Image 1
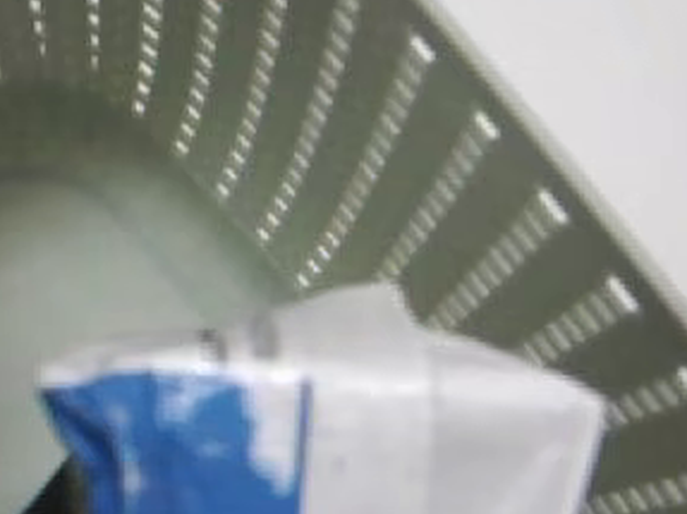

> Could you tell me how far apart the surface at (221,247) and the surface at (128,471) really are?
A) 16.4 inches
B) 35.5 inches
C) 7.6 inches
C)
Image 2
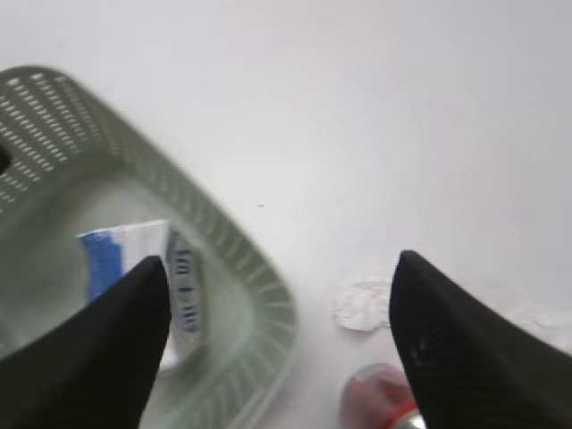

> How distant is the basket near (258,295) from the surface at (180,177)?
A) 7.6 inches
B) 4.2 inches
B)
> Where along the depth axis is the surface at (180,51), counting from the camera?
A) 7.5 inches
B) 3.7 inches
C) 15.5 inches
C)
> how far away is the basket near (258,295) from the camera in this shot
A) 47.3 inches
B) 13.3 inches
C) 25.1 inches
B)
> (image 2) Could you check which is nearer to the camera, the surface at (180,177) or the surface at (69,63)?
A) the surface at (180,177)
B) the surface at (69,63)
A)
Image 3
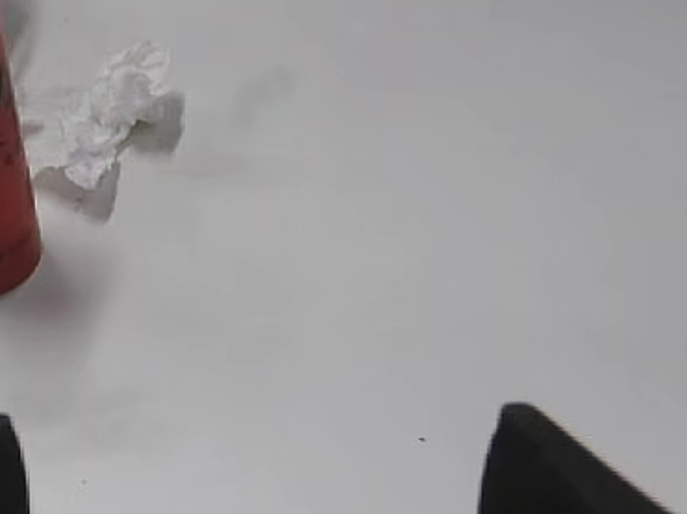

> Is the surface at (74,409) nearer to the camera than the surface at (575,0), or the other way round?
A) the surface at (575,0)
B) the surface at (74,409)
B)
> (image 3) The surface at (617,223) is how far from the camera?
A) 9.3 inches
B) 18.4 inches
B)
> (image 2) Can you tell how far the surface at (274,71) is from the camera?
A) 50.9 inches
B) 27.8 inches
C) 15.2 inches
C)
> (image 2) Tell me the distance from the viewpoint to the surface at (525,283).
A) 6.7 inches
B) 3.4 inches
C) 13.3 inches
C)
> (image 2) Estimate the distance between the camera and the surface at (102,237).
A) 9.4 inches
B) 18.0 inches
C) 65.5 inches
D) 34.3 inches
A)
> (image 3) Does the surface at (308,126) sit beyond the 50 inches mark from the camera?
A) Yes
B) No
B)
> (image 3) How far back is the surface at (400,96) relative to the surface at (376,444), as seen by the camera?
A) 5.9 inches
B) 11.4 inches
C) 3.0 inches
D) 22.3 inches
A)
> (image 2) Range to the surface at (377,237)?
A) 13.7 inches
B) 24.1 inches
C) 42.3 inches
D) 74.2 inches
A)
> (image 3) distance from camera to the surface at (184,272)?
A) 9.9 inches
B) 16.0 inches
B)
